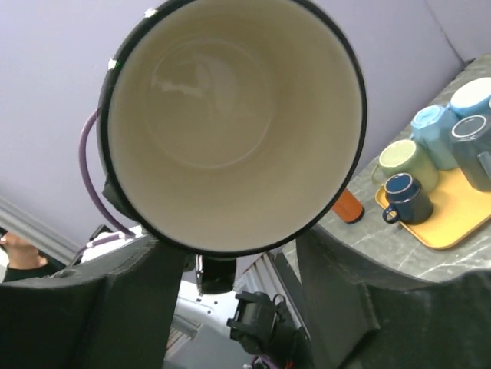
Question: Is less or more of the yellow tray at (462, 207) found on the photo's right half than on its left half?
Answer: more

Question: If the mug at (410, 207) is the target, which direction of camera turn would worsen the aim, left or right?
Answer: left

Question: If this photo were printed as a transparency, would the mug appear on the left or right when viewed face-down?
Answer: left

